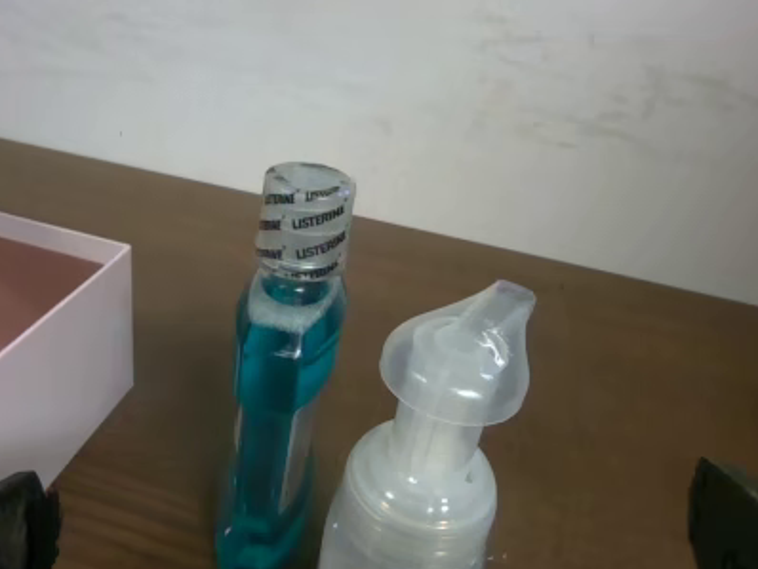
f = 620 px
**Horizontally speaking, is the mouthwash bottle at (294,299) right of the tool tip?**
No

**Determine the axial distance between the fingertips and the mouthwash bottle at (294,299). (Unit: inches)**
4.6 in

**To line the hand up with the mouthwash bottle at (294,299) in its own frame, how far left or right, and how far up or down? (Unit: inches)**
0.7 in to the left, then 0.9 in down

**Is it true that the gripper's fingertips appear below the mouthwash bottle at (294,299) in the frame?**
Yes

